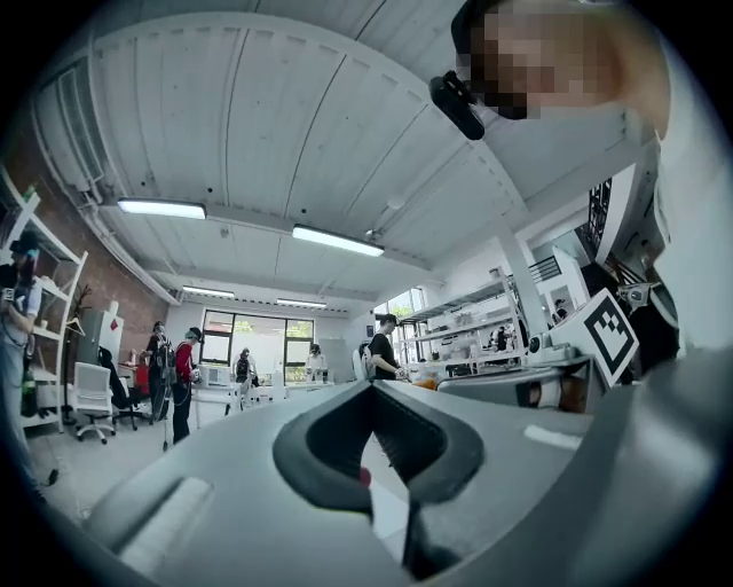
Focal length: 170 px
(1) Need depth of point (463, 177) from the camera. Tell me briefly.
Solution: Point (463, 177) appears at a camera distance of 155.9 cm.
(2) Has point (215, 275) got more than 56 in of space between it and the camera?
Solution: Yes.
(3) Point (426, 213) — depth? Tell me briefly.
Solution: The distance between the lens and point (426, 213) is 211.1 cm.
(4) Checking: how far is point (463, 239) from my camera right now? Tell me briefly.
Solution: The z-distance from the camera to point (463, 239) is 264.1 cm.
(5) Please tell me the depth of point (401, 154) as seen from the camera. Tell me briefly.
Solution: Point (401, 154) appears at a camera distance of 134.9 cm.
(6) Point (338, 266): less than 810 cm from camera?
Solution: Yes.
